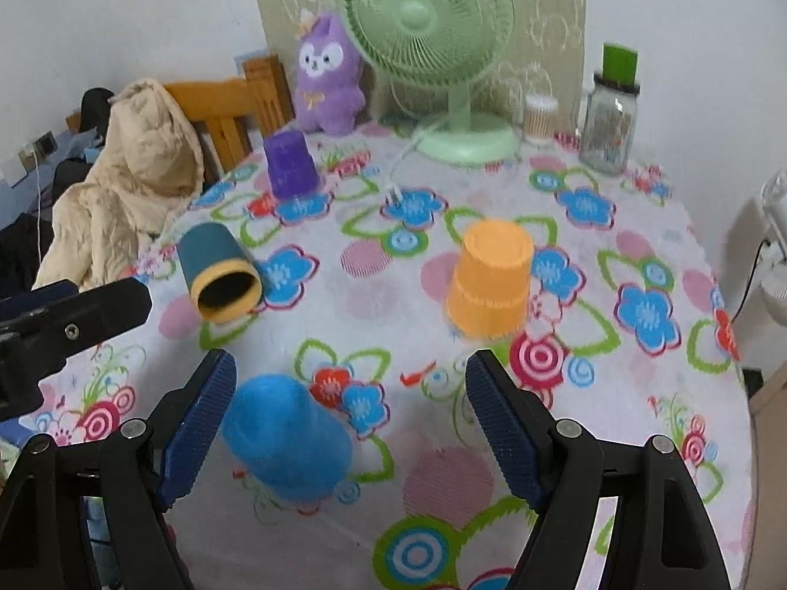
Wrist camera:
[request] Which direction would be a mistaken instruction for sliding from the purple cup near column 292, row 174 over to the green desk fan in this image, left or right?
[reply] left
[request] Pulled directly away from the camera, would the purple cup near column 292, row 174 lead the way ahead of the blue cup near column 289, row 442?
[reply] yes
[request] If this photo were flipped top-to-bottom, would the blue cup near column 289, row 442 be to the left or right of the green desk fan?
[reply] left
[request] If a printer prints this photo starting from its top edge, which of the blue cup near column 289, row 442 or the green desk fan gets printed first?
[reply] the green desk fan
